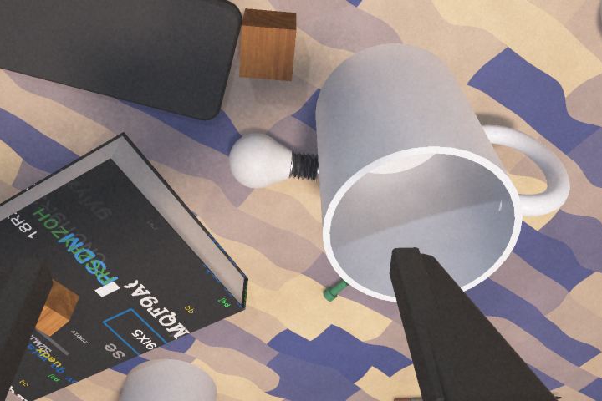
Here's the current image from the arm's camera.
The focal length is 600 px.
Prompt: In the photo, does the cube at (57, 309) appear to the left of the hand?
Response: Yes

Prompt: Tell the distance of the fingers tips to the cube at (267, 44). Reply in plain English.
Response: 204 millimeters in a straight line.

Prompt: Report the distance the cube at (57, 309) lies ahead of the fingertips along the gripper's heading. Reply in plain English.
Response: Looks like 184 millimeters.

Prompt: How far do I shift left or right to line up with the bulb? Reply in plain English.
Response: It comes to 10 millimeters to the right.

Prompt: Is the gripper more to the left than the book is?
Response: No

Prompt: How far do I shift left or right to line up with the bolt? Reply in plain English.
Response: About 55 millimeters to the right, I think.

